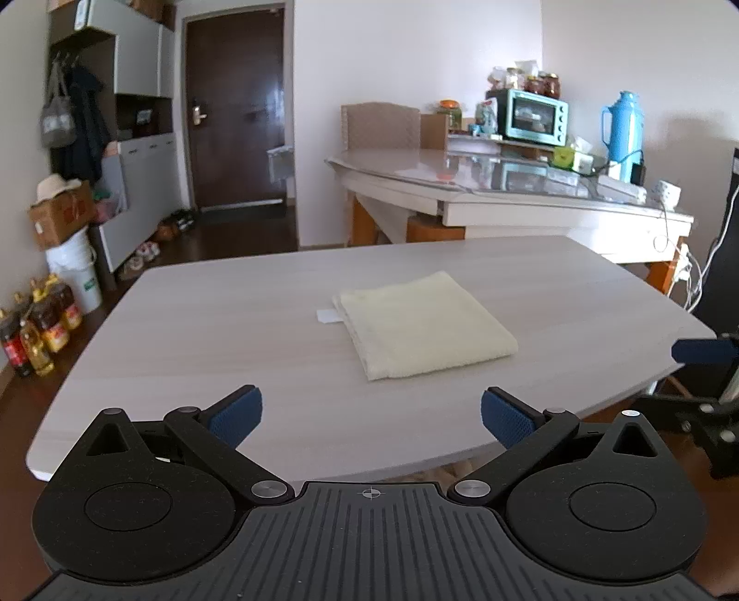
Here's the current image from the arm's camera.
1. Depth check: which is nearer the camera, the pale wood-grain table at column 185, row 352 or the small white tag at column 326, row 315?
the pale wood-grain table
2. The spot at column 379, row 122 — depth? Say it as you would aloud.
one hundred sixty-five centimetres
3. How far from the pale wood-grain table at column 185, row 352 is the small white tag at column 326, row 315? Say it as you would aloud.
fifteen centimetres
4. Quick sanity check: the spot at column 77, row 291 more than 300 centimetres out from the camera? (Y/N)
N
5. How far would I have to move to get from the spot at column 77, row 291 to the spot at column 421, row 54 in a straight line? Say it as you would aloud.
two hundred forty-one centimetres
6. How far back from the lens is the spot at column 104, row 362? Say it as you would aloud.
twenty-eight centimetres
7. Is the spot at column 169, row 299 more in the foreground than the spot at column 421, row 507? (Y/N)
N
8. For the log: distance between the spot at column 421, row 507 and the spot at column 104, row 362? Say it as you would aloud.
thirty-six centimetres
